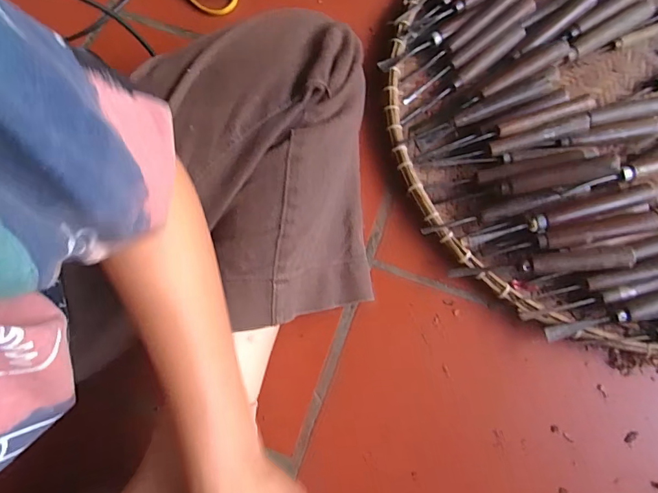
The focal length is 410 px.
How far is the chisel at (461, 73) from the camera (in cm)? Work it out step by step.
Edges: (400, 123), (533, 19)
True span ~ 19.3 cm
Apparent span = sqrt((533 - 400)**2 + (123 - 19)**2) = 169 px
Distance = focal length * true span / apparent span = 410 * 19.3 / 169 = 46.8 cm
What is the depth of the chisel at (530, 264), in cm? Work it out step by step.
Edges: (447, 274), (635, 256)
True span ~ 18.4 cm
Apparent span = sqrt((635 - 447)**2 + (274 - 256)**2) = 189 px
Distance = focal length * true span / apparent span = 410 * 18.4 / 189 = 39.9 cm
